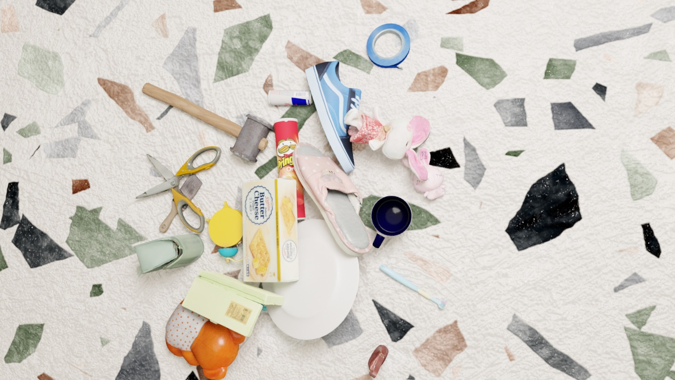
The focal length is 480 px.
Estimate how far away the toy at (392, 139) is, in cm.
96.3
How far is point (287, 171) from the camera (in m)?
1.008
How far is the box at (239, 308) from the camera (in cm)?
98.1
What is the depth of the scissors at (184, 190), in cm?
107.4
